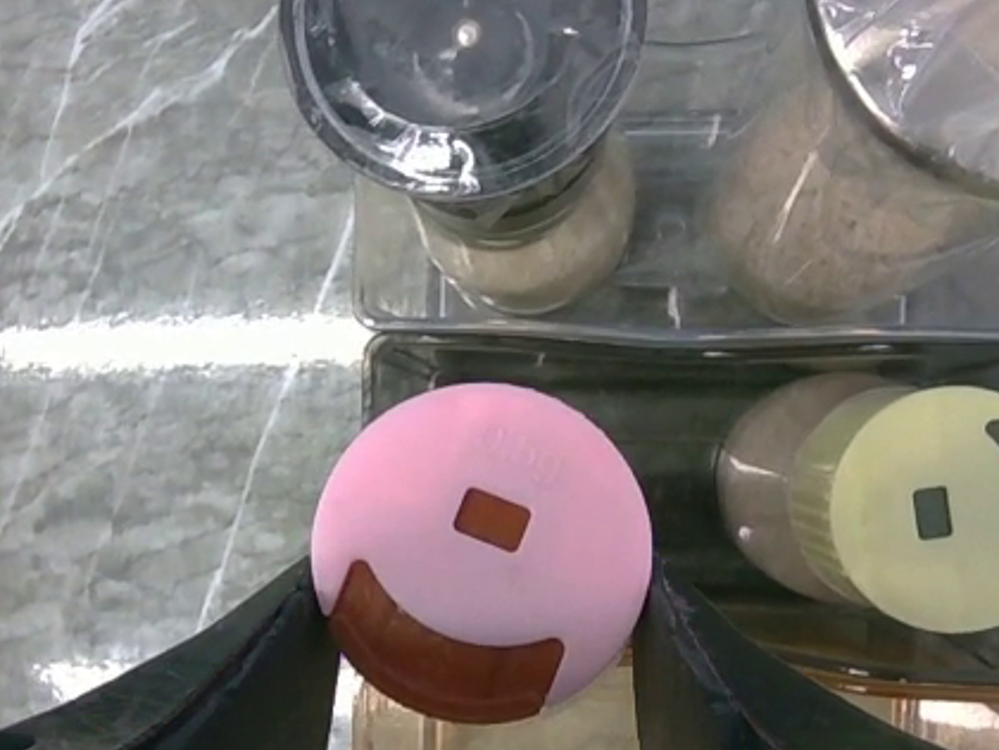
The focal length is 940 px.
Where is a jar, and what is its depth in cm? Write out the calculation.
Pixel: (919, 503)
Edge pixels: (887, 615), (912, 387)
Apparent size = sqrt((912 - 887)^2 + (615 - 387)^2) = 229 px
Physical size: about 4.3 cm
Depth = focal length * physical size / apparent size = 940 * 4.3 / 229 = 17.7 cm
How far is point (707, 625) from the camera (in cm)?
11.1
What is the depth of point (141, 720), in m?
0.08
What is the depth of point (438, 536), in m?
0.13
